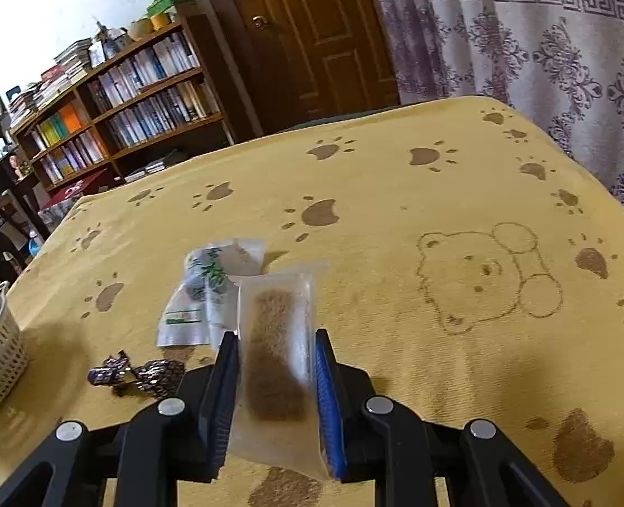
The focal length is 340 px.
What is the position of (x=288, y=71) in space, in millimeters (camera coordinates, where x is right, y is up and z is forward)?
(-103, 919, 1565)

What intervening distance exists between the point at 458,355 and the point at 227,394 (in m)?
0.15

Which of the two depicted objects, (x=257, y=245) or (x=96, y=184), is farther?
(x=96, y=184)

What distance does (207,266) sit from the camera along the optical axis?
0.869 ft

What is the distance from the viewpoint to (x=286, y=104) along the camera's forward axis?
168.0 cm

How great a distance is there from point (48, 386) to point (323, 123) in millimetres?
510

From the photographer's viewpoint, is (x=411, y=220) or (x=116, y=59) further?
(x=116, y=59)

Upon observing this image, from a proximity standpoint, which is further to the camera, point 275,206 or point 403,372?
point 275,206

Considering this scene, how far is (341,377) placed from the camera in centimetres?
8.9

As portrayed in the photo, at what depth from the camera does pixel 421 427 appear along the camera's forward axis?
2.71 inches

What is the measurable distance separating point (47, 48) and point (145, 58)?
3.129 feet

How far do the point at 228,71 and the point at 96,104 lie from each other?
828 mm

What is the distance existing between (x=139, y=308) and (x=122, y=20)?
6.356 ft

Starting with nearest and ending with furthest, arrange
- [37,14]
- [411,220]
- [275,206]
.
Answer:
[411,220]
[275,206]
[37,14]

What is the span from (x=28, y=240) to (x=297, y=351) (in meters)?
3.83

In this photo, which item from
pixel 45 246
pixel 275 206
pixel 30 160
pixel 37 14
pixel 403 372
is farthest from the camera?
pixel 30 160

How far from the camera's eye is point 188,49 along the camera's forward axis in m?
1.36

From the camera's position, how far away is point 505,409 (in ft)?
0.50

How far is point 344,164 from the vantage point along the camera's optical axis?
395mm

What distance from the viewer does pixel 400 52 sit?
1.19 meters

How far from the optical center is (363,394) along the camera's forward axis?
85 mm

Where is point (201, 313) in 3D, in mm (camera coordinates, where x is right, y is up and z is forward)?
(-85, -47, 255)

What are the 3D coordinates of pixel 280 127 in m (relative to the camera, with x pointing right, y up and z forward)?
(-0.163, 0.684, 1.774)
